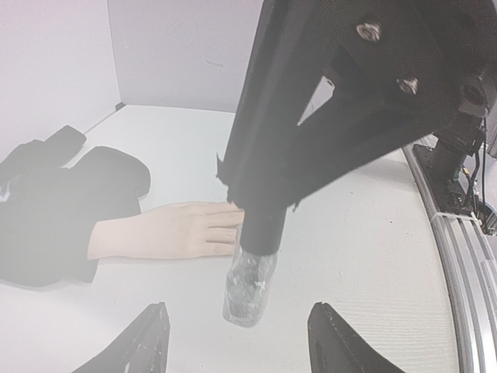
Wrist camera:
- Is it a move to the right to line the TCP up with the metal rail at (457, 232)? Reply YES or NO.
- YES
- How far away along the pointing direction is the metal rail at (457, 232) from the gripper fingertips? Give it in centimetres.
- 16.8 cm
